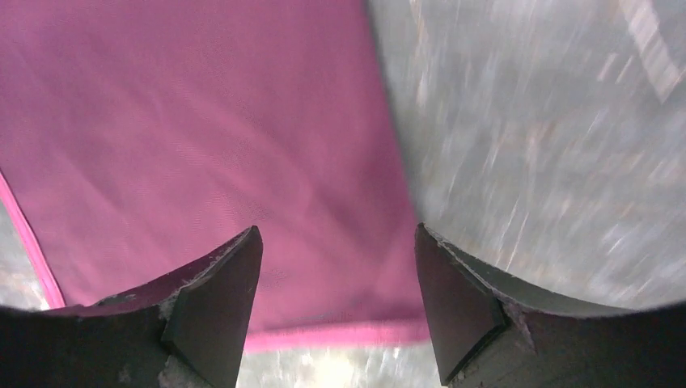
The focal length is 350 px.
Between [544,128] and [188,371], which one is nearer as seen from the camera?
[188,371]

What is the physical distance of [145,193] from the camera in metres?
0.20

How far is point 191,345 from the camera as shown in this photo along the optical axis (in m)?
0.08

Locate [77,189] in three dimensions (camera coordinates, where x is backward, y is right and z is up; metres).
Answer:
(-0.211, -0.161, 0.004)

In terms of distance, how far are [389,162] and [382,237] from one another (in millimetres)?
40

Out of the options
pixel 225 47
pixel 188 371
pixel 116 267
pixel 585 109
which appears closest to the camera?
pixel 188 371

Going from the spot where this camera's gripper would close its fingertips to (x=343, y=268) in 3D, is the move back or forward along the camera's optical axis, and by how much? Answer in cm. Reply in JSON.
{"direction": "forward", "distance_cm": 4.4}

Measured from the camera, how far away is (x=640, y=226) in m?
0.16

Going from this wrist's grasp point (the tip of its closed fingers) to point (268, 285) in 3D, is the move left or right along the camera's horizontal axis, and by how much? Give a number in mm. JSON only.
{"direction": "left", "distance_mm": 41}

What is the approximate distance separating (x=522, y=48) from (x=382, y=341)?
166 millimetres

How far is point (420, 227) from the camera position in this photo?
146 mm

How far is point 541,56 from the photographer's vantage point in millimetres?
152

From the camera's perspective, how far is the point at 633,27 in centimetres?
14.3

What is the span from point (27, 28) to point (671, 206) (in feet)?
1.11

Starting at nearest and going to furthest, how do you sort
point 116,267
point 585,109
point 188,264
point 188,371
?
point 188,371 → point 188,264 → point 585,109 → point 116,267

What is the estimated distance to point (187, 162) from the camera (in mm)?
193

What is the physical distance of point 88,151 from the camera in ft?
0.67

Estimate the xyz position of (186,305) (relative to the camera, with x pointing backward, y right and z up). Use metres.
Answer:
(-0.076, -0.034, -0.024)

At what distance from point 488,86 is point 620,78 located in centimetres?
5.4

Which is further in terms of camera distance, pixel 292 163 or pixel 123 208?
pixel 123 208

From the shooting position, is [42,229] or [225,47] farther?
[42,229]

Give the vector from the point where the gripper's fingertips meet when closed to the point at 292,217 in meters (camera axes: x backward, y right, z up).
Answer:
(-0.040, -0.025, 0.005)

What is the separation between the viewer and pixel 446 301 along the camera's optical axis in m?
0.10

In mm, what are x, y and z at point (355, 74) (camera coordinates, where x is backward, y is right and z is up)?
(-166, 7, 57)

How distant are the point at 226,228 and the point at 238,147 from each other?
0.05m

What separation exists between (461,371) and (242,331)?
0.07 m

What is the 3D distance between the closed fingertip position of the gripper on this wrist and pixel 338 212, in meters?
0.04
